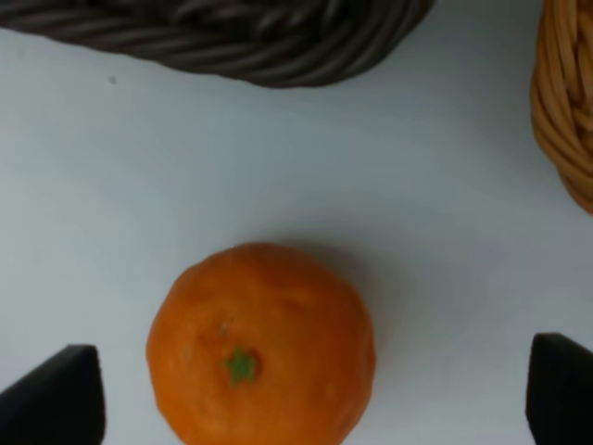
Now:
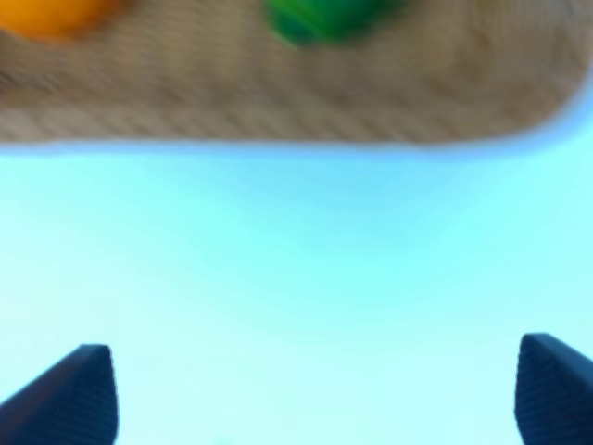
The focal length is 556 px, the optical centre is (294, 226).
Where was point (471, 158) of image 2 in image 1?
out of view
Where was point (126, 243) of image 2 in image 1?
out of view
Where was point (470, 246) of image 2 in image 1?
out of view
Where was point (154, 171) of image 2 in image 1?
out of view
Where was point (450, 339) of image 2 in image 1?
out of view
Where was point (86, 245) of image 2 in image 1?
out of view
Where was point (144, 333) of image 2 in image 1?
out of view
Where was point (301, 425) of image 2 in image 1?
out of view
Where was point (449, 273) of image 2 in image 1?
out of view
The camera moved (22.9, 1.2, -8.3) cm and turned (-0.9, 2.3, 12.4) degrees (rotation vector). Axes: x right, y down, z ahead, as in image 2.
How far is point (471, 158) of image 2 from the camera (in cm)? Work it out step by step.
Match in image 1: out of view, so can't triangulate
Depth ≈ 27.7 cm
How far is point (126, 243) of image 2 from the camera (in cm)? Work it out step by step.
Match in image 1: out of view, so can't triangulate
Depth ≈ 29.0 cm
